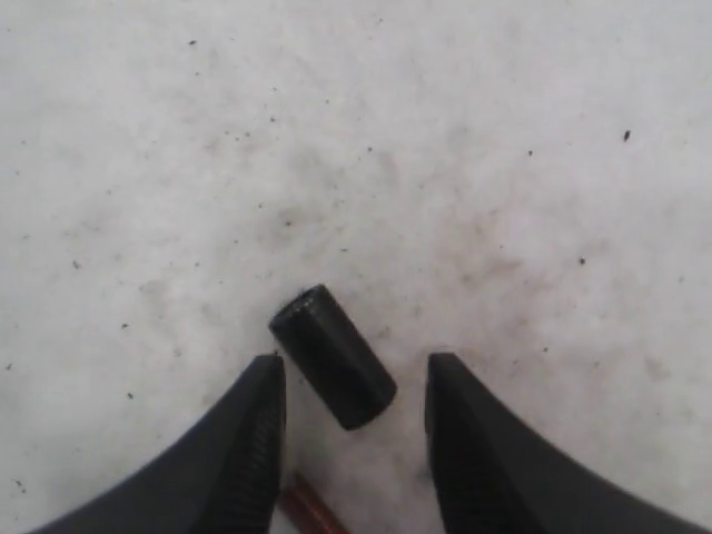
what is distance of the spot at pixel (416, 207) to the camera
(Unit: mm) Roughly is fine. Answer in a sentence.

From the viewpoint of this photo, the spot at pixel (416, 207) is 149 millimetres away.

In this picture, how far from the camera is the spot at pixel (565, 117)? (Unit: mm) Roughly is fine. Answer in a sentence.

Measured from the camera, the spot at pixel (565, 117) is 152 millimetres away.

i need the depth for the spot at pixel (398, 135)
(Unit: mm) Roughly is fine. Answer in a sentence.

The spot at pixel (398, 135) lies at roughly 147 millimetres from the camera.

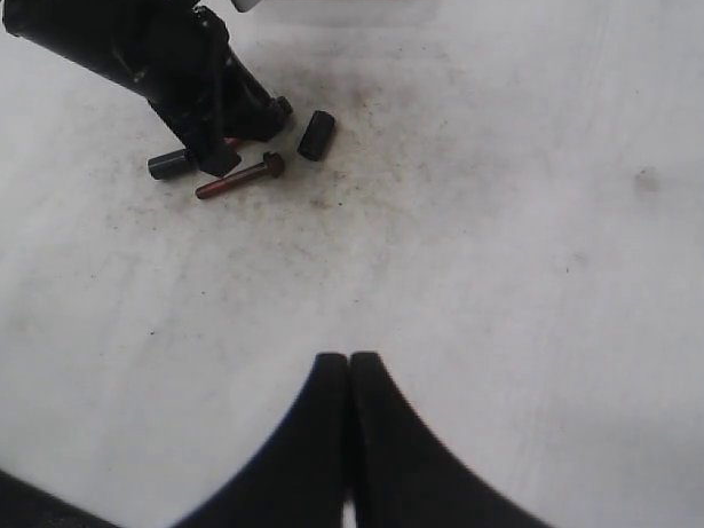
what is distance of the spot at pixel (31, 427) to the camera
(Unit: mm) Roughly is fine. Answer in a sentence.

From the viewpoint of this photo, the spot at pixel (31, 427) is 425 millimetres away.

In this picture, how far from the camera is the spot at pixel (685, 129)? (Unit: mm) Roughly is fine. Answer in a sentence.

Measured from the camera, the spot at pixel (685, 129) is 348 millimetres away.

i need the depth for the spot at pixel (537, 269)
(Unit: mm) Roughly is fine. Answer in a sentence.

The spot at pixel (537, 269) lies at roughly 350 millimetres from the camera.

